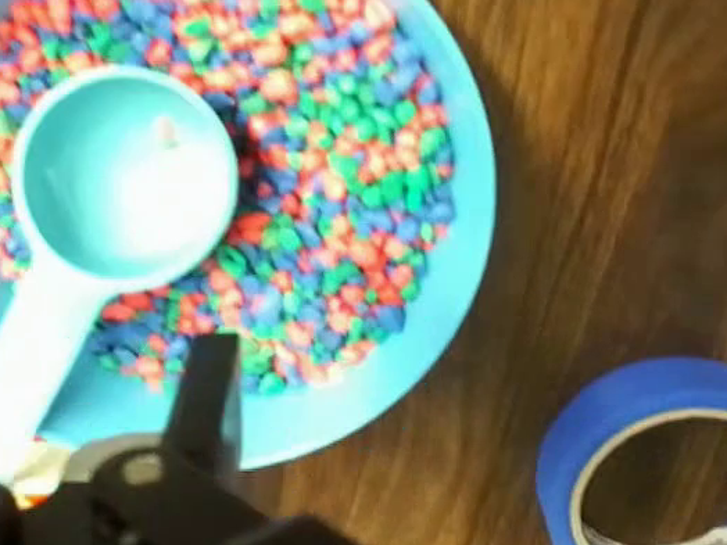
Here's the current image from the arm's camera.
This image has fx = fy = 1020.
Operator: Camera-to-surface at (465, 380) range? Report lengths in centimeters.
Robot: 38.3 cm.
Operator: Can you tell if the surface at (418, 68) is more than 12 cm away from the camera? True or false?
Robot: True.
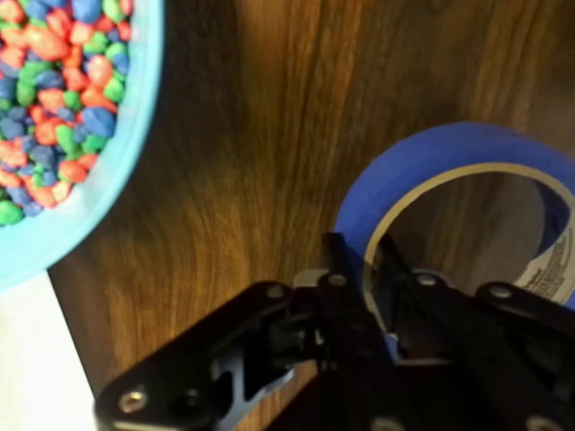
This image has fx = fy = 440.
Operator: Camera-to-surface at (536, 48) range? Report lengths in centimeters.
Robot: 17.2 cm.
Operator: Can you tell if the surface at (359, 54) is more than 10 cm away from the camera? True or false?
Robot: True.
